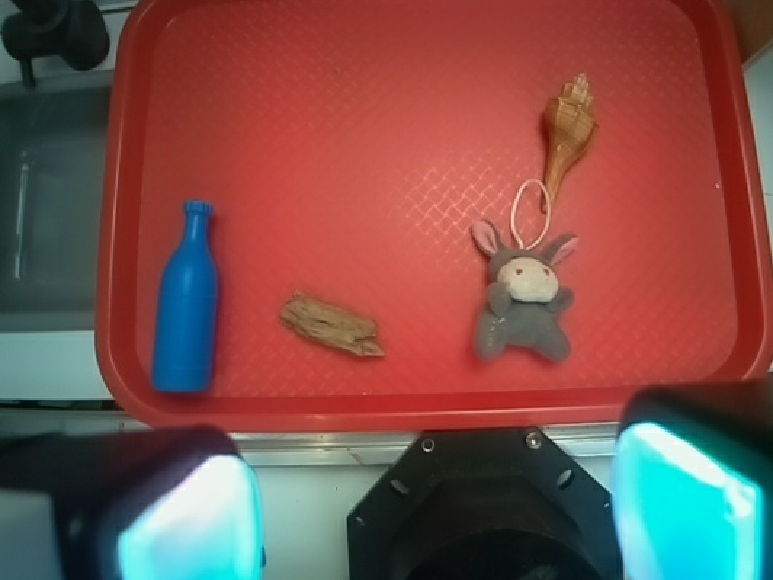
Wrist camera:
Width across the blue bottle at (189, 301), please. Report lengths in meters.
0.032 m
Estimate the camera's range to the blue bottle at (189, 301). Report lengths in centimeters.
27.4 cm
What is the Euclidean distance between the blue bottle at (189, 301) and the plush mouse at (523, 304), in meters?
0.195 m
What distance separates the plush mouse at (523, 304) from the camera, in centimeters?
28.2 cm
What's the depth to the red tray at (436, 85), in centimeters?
32.0 cm
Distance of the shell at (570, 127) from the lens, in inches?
12.0 in
